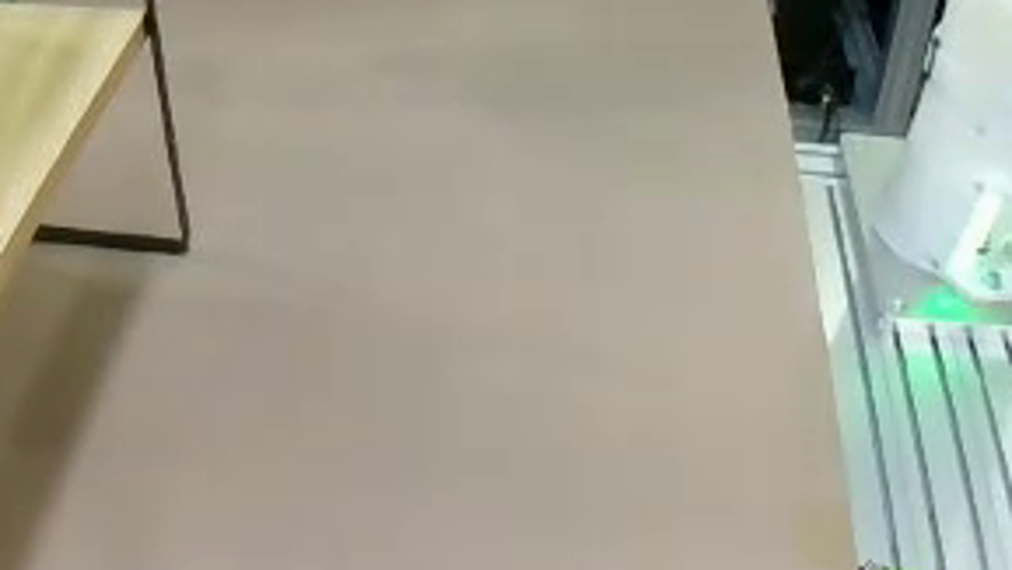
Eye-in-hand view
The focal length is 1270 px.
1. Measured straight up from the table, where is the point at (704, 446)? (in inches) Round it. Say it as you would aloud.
Zero inches.
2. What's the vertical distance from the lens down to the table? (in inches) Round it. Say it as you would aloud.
Nineteen inches.
